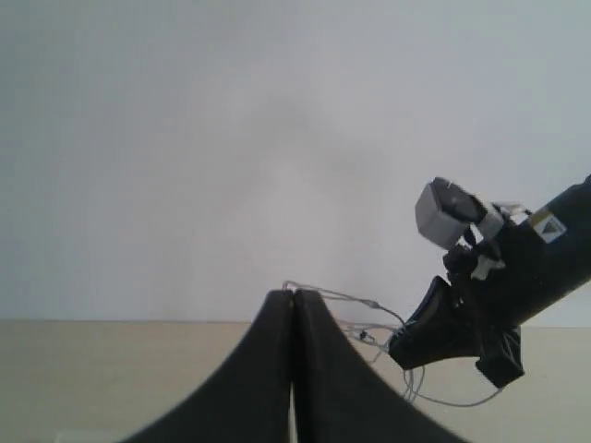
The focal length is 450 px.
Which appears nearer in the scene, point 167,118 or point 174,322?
point 167,118

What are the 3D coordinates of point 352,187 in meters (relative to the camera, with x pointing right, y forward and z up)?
(0.097, 0.746, 0.022)

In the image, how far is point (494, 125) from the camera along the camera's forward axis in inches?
29.96

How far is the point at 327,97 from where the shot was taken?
67.4cm

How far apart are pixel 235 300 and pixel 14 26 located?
503 millimetres

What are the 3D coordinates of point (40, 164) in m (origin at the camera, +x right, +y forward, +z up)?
(-0.343, 0.623, 0.049)

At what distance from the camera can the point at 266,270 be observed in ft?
2.530

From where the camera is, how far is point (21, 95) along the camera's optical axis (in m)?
0.584

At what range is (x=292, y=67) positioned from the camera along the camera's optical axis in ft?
2.116

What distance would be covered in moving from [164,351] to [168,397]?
96 millimetres

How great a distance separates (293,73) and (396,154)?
219mm

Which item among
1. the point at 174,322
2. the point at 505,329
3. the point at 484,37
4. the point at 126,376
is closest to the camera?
the point at 505,329

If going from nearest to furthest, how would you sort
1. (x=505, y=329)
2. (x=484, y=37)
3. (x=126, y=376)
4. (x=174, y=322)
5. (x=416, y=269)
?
(x=505, y=329), (x=126, y=376), (x=484, y=37), (x=174, y=322), (x=416, y=269)

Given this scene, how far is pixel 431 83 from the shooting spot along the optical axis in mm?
705

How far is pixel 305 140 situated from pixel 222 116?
0.131 m

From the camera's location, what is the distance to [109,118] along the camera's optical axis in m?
0.618

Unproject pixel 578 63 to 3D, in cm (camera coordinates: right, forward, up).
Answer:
(46.6, 75.0, 22.6)

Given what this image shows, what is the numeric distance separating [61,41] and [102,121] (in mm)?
106

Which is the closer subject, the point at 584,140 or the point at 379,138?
the point at 379,138

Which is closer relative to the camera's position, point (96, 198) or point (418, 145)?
point (96, 198)

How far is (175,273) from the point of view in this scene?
2.405 ft

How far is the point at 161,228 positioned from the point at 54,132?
0.197 meters

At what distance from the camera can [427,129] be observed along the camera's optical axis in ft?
2.412
